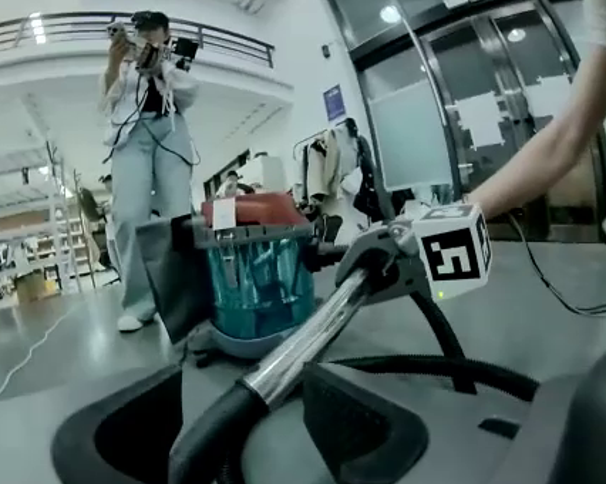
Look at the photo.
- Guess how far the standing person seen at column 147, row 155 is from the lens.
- around 70 centimeters
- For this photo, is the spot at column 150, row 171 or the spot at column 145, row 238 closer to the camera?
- the spot at column 145, row 238
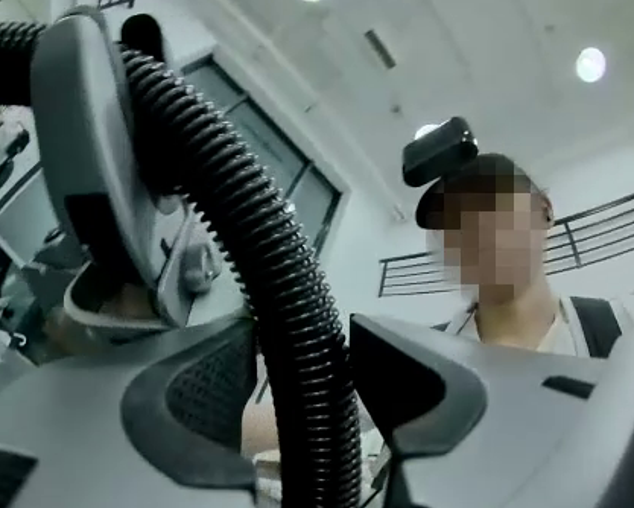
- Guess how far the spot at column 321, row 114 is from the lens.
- around 353 centimeters
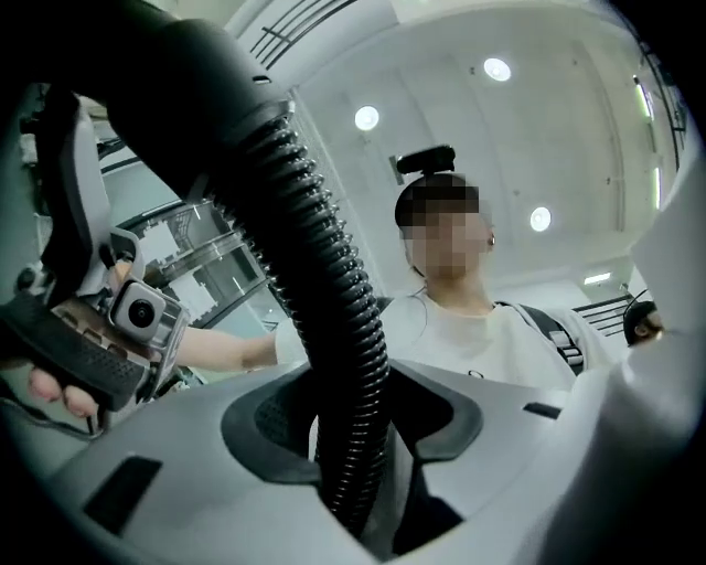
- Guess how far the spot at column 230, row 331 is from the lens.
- around 214 centimeters
